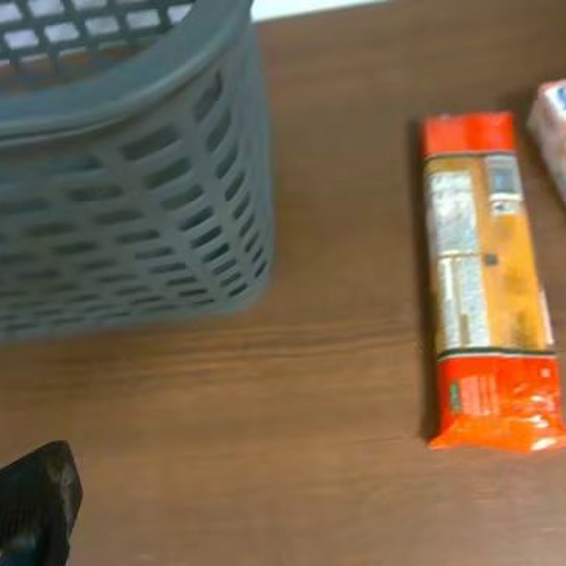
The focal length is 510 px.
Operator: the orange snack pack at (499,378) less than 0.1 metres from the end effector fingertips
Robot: No
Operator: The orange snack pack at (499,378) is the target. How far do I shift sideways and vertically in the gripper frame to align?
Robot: Right 0.117 metres; down 0.140 metres
